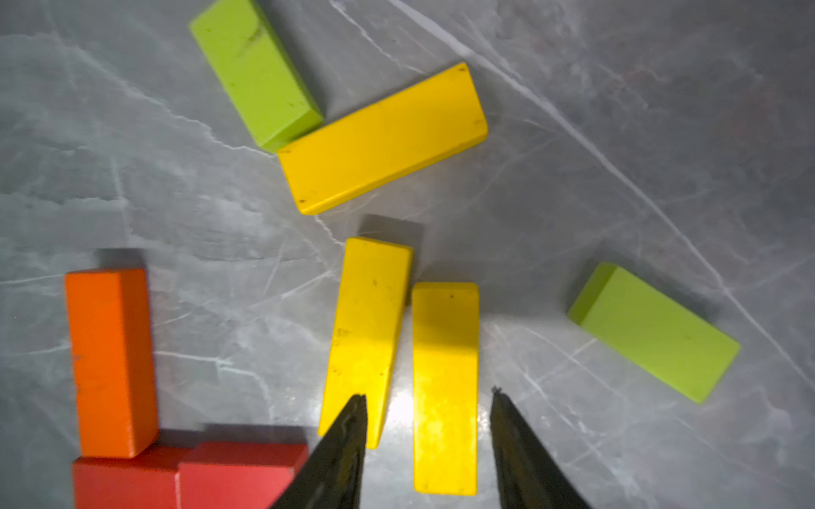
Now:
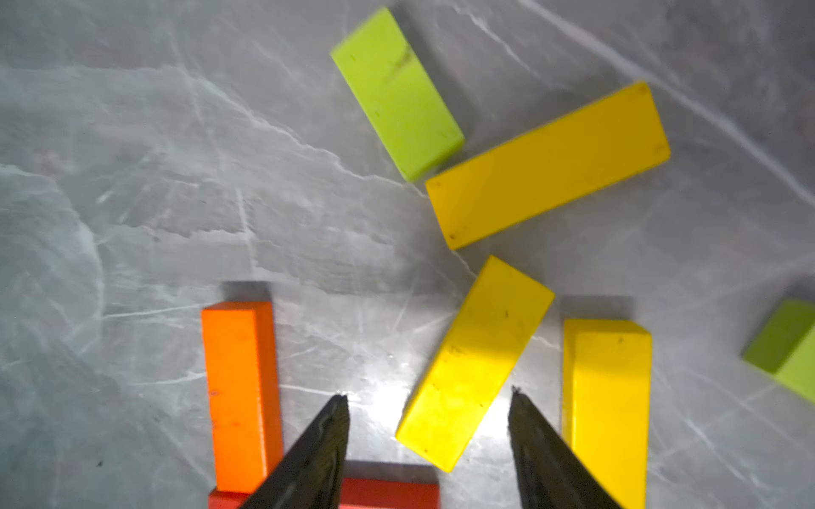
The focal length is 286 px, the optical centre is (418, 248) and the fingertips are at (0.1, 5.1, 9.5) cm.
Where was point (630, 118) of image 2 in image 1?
[454, 94]
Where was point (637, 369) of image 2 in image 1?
[467, 323]
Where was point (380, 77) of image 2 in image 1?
[235, 50]
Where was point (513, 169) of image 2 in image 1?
[355, 139]
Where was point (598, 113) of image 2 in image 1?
[427, 89]
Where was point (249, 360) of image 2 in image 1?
[113, 324]
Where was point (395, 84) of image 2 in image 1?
[248, 57]
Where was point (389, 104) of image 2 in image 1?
[243, 75]
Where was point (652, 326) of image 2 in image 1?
[492, 288]
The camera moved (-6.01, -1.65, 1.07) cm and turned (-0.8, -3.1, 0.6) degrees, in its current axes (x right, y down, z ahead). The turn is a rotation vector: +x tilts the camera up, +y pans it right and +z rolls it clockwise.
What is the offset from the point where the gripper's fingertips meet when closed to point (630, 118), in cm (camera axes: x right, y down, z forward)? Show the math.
Match in image 1: (454, 94)
Lens distortion: small
With the camera's turn undone = (454, 94) rotated by (0.8, 3.1, -0.6) degrees = (469, 87)
Parallax in x = 469 − 630 = -161 px
Pixels from centre = 469 − 418 = 51 px
Depth = (focal length × move right − pixels from centre × move ahead) / parallax = (286 × (-6.01) − 51 × 1.07) / (-161) = (-1718.86 − 54.57) / (-161) = -1773.43 / (-161) = 11.0 cm
Right of the camera ≈ 8.1 cm
Down from the camera ≈ -4.7 cm
Offset = (right, down, depth) − fingertips = (8.1, -4.7, 11.0) − (0.1, 5.1, 9.5) = (8.0, -9.8, 1.5) cm
Between the fingers? no
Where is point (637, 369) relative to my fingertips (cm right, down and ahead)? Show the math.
Match in image 1: (467, 323)
Lens distortion: small
With the camera's turn undone = (467, 323) rotated by (0.8, 3.1, -0.6) degrees = (484, 319)
Parallax in x = 484 − 637 = -153 px
Pixels from centre = 484 − 418 = 66 px
Depth = (focal length × move right − pixels from centre × move ahead) / parallax = (286 × (-6.01) − 66 × 1.07) / (-153) = (-1718.86 − 70.62) / (-153) = -1789.48 / (-153) = 11.7 cm
Right of the camera ≈ 8.9 cm
Down from the camera ≈ 4.6 cm
Offset = (right, down, depth) − fingertips = (8.9, 4.6, 11.7) − (0.1, 5.1, 9.5) = (8.8, -0.5, 2.2) cm
Between the fingers? no
